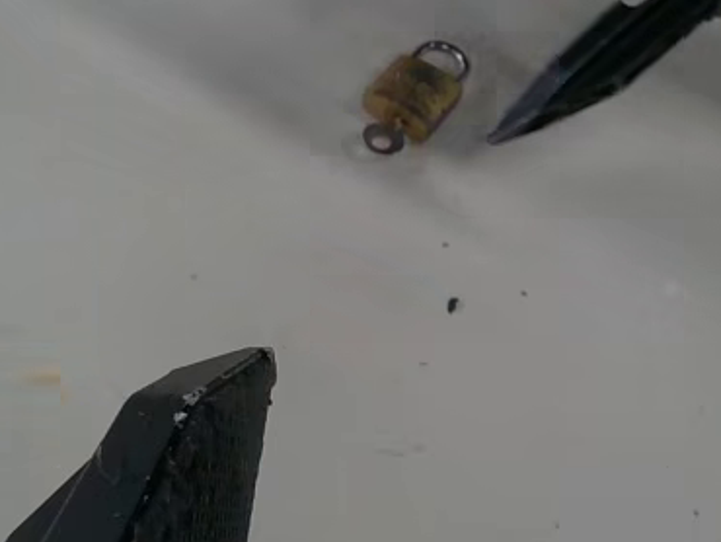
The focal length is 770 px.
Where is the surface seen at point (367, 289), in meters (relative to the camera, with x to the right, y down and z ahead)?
(0.002, 0.005, 0.184)

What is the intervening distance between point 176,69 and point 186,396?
0.155 m

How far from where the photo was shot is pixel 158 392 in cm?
7.9

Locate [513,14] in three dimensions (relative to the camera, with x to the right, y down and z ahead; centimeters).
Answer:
(5.0, -8.2, 24.6)

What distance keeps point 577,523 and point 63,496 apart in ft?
0.383

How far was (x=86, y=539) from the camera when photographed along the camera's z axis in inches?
2.51

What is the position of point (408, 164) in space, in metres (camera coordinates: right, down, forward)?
(0.013, -0.028, 0.208)

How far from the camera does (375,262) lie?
0.189 meters

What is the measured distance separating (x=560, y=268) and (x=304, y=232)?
0.067 meters

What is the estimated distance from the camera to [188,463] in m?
0.073

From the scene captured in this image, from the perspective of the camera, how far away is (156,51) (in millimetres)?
215

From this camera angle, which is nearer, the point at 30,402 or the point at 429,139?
the point at 30,402

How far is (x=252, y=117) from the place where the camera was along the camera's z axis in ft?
0.682

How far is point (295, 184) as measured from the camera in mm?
198

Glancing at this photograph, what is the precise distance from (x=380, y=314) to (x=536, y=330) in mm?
39

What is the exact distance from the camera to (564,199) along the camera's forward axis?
210mm

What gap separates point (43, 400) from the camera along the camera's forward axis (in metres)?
0.153

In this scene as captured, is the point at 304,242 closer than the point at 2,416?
No

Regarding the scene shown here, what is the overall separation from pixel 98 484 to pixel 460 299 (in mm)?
128
